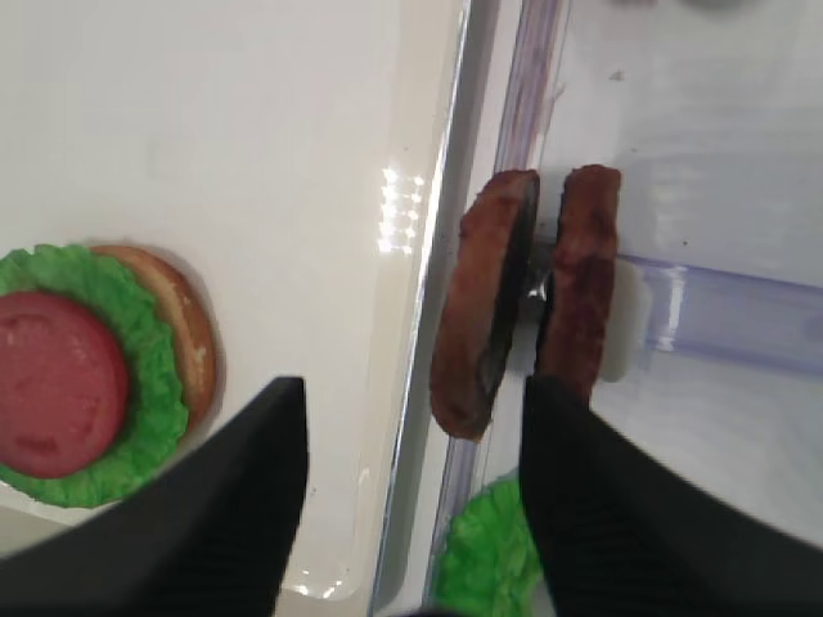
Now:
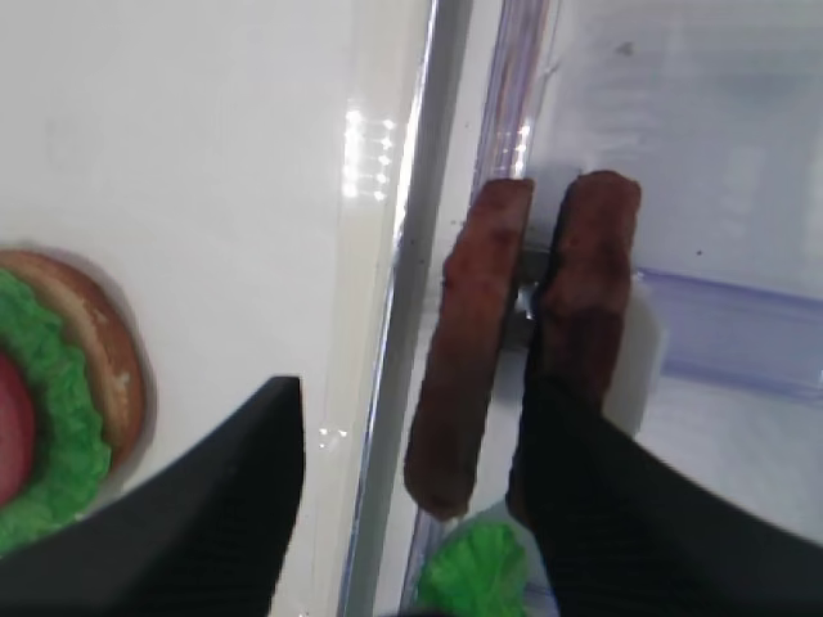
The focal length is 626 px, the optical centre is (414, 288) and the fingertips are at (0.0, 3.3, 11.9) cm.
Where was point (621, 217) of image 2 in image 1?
[607, 195]
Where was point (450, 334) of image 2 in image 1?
[464, 272]
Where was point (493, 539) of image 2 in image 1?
[511, 495]
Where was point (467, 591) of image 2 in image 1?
[490, 544]
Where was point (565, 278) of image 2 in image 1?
[567, 239]
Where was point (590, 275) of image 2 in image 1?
[586, 235]
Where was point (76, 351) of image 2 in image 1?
[165, 326]
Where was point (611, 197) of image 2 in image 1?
[598, 181]
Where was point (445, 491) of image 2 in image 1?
[461, 399]
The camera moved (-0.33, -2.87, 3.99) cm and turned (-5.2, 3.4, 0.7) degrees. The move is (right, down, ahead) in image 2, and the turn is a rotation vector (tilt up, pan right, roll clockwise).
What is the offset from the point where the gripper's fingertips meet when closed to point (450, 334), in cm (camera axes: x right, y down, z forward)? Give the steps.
In image 1: (464, 272)
Lens distortion: small
Corrected for the turn = (464, 272) rotated by (5.2, -3.4, -0.7) degrees = (426, 215)
Parallax in y = 215 - 334 = -119 px
Pixels from centre = 215 - 288 = -73 px
Depth = (focal length * move down - pixels from centre * move ahead) / parallax = (626 * (-2.87) - (-73) * 3.99) / (-119) = (-1796.62 - (-291.27)) / (-119) = -1505.35 / (-119) = 12.6 cm
Right of the camera = (x - centre x) * depth / focal length = (450 - 414) * 12.6 / 626 = 0.7 cm
Down from the camera = (y - centre y) * depth / focal length = (334 - 288) * 12.6 / 626 = 0.9 cm
Offset = (right, down, depth) - fingertips = (0.7, 0.9, 12.6) - (0.0, 3.3, 11.9) = (0.7, -2.4, 0.7) cm
Would closing now pinch that exact spot? no
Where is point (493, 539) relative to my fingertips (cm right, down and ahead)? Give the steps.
In image 1: (511, 495)
Lens distortion: small
Corrected for the turn = (511, 495) rotated by (5.2, -3.4, -0.7) degrees = (473, 431)
Parallax in y = 431 - 539 = -108 px
Pixels from centre = 431 - 288 = 143 px
Depth = (focal length * move down - pixels from centre * move ahead) / parallax = (626 * (-2.87) - 143 * 3.99) / (-108) = (-1796.62 - 570.57) / (-108) = -2367.19 / (-108) = 21.9 cm
Right of the camera = (x - centre x) * depth / focal length = (493 - 414) * 21.9 / 626 = 2.8 cm
Down from the camera = (y - centre y) * depth / focal length = (539 - 288) * 21.9 / 626 = 8.8 cm
Offset = (right, down, depth) - fingertips = (2.8, 8.8, 21.9) - (0.0, 3.3, 11.9) = (2.8, 5.5, 10.0) cm
Would closing now pinch that exact spot? no
